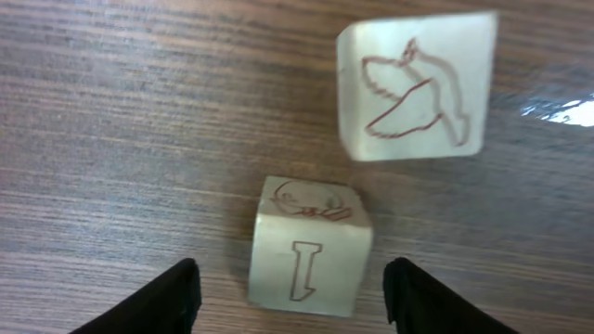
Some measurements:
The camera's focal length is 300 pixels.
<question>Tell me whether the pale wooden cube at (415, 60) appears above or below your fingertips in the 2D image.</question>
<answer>above</answer>
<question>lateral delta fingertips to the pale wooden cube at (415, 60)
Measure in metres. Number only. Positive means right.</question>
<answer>0.026</answer>
